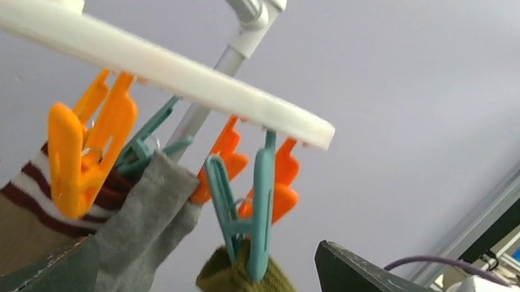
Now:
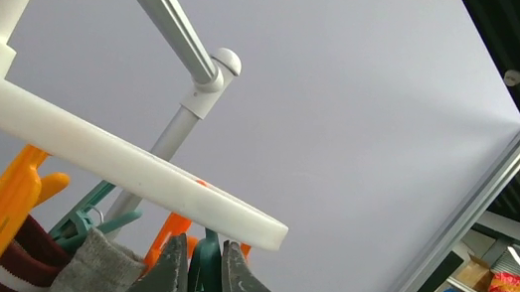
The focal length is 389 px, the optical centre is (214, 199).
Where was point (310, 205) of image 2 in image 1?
[364, 146]
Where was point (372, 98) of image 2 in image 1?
[436, 29]
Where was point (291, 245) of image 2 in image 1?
[344, 187]
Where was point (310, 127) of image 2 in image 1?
[365, 65]
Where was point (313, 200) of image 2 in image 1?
[368, 141]
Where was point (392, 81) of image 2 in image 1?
[460, 9]
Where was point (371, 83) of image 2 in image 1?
[435, 13]
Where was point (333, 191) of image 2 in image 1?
[389, 131]
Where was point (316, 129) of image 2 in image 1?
[372, 66]
